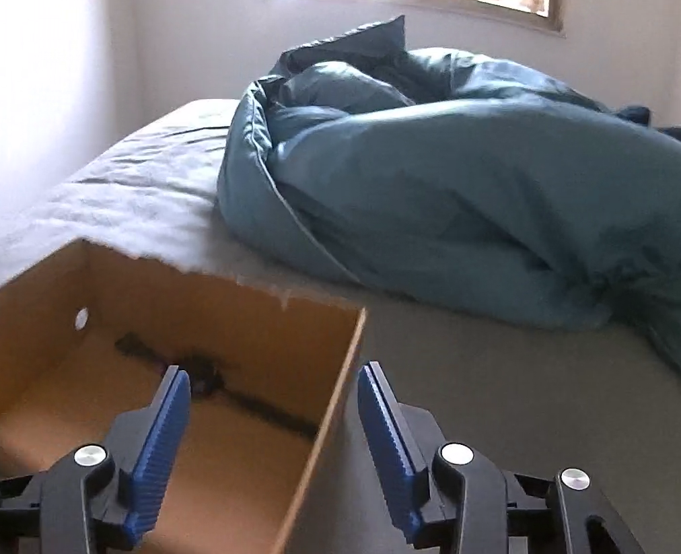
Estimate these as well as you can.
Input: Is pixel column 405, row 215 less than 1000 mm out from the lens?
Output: Yep
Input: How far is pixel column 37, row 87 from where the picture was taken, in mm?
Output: 1205
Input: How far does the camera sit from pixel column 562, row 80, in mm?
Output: 1573
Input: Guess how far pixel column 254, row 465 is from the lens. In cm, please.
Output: 30.8
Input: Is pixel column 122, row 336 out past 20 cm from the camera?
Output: Yep
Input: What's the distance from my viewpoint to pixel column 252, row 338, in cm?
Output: 36.8
